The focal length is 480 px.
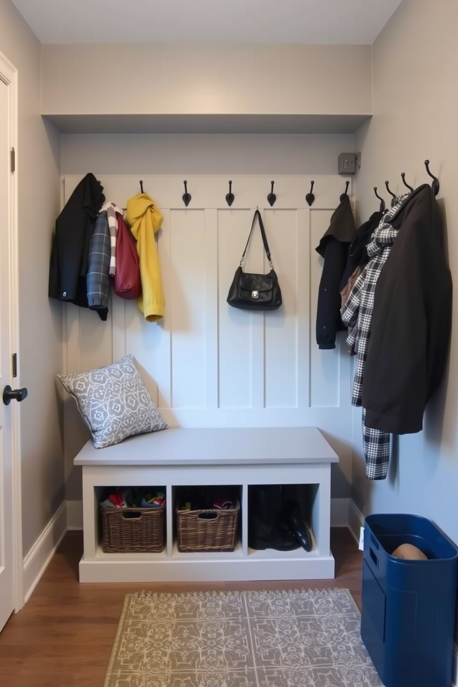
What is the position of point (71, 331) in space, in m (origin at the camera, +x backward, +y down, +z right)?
(-2.66, -0.07, -0.87)

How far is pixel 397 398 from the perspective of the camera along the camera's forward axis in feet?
5.20

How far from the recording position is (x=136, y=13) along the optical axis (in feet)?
6.88

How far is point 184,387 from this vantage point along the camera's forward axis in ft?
8.84

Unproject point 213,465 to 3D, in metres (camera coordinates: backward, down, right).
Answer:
(-2.25, 0.57, -0.07)

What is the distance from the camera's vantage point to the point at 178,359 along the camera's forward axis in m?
2.69

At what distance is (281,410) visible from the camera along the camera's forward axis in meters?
2.71

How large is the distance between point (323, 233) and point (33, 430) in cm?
179

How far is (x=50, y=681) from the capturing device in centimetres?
165

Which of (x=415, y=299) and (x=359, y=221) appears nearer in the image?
(x=415, y=299)

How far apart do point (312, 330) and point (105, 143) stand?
1.53 m

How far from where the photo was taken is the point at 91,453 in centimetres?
227

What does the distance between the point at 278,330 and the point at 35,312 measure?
4.12 feet

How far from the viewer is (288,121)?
8.04ft

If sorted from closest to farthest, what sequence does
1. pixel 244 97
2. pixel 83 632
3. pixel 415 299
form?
pixel 415 299, pixel 83 632, pixel 244 97

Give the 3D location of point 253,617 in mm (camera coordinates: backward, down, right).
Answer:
(-1972, 1118, 101)

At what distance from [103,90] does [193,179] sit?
1.97 ft

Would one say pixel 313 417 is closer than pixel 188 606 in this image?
No

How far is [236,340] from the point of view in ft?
8.82

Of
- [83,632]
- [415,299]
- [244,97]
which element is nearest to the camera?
[415,299]

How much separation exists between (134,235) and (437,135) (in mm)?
1504

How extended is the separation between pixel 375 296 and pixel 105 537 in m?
1.65

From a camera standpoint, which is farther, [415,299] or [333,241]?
[333,241]
